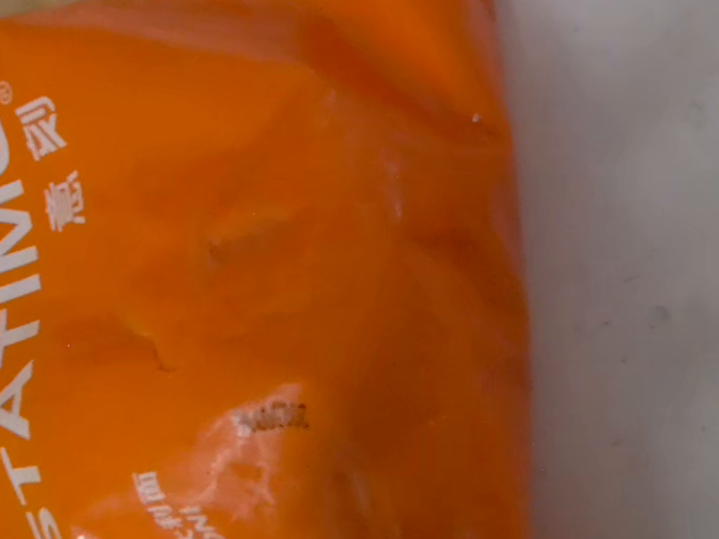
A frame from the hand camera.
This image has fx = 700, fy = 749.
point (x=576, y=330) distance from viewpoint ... 0.133 m
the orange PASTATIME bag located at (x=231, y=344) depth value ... 0.127 m
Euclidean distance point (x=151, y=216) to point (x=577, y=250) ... 0.083 m
